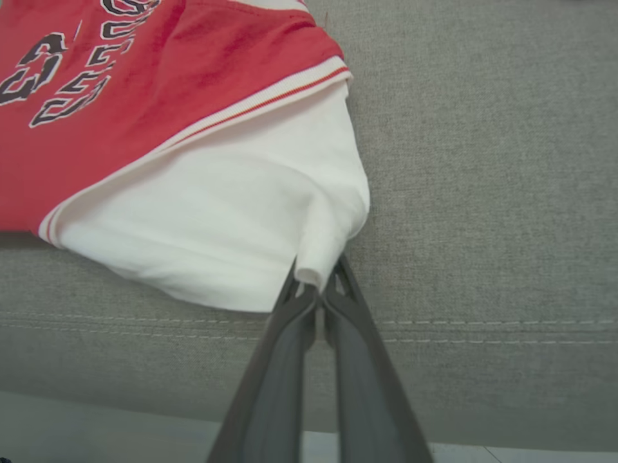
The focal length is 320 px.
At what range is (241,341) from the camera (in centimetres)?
13.2

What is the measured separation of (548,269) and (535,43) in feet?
0.417

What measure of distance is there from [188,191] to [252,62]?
8.3 cm

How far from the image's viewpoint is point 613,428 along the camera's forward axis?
11.1 cm

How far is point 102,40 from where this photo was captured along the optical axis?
236 mm

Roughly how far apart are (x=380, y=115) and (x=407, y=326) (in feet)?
0.330

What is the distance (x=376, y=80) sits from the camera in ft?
0.553

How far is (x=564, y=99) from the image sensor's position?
144mm

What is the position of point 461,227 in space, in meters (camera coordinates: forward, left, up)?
(0.127, -0.061, 0.002)

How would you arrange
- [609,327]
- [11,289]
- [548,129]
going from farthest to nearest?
[11,289], [548,129], [609,327]

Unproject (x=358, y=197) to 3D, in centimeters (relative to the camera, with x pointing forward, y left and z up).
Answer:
(12.7, -2.0, 1.4)

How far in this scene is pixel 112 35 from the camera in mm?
237

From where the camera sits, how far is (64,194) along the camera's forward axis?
0.155 metres

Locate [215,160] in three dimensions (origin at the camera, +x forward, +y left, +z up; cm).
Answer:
(14.3, 4.3, 3.2)

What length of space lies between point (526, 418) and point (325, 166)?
0.126 m

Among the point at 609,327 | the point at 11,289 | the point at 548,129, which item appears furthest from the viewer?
the point at 11,289

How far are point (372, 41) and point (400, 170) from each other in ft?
0.307

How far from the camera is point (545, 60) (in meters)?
0.157

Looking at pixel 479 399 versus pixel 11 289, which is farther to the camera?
pixel 11 289

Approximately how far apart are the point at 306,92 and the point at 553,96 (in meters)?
0.117

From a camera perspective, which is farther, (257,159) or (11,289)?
(11,289)

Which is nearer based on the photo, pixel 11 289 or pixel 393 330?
pixel 393 330

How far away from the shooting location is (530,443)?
0.386ft
